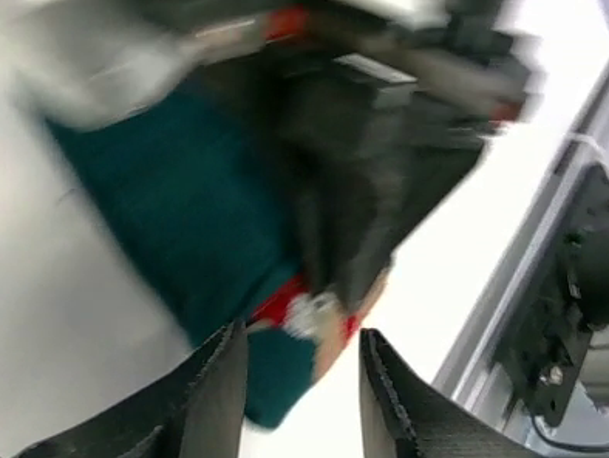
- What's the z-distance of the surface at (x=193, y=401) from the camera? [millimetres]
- 93 mm
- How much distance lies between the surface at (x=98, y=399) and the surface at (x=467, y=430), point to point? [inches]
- 5.4 in
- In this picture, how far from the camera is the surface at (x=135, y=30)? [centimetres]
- 7.5 cm
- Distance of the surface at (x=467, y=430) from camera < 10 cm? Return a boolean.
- true
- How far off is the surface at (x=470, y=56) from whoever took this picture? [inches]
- 5.1 in
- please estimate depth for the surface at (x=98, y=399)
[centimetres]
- 18.6 cm
